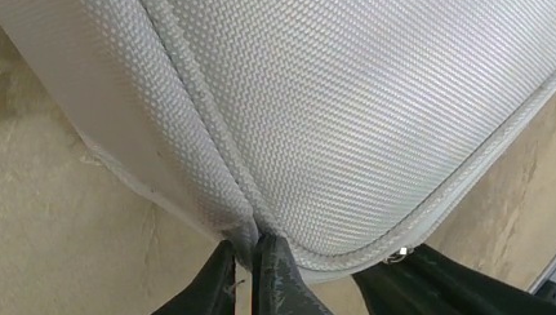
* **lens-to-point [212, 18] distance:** 11 centimeters
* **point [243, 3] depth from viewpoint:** 12 centimeters
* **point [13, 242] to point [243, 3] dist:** 13 centimeters
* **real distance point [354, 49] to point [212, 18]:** 4 centimeters
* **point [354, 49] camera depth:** 14 centimeters
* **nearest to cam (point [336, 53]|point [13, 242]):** point [336, 53]
